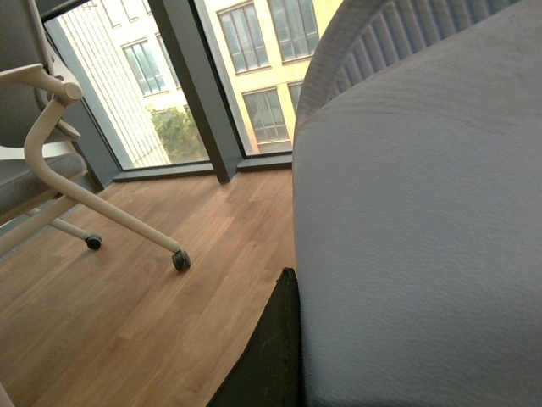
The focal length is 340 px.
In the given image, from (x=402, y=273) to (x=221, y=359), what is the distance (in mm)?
718

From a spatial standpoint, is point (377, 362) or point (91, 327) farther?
point (91, 327)

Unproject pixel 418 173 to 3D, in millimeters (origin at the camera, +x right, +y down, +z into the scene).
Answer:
(30, -7, 68)

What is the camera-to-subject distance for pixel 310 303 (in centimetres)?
7.4

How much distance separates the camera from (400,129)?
7.4 cm

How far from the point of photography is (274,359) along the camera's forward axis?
61 mm

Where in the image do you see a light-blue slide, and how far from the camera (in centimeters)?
[423, 238], 6.4 centimeters

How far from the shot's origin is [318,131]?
3.61 inches

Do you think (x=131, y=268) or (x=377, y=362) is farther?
(x=131, y=268)

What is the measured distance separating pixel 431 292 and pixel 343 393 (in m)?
0.026

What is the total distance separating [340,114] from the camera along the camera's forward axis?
8.8cm

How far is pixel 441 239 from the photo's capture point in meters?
0.063

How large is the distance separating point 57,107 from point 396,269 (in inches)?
30.96

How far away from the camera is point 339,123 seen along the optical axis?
3.42 inches

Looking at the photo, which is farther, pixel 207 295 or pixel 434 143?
pixel 207 295

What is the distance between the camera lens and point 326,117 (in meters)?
0.092

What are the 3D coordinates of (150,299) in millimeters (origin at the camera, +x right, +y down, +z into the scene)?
(-339, 258, 951)
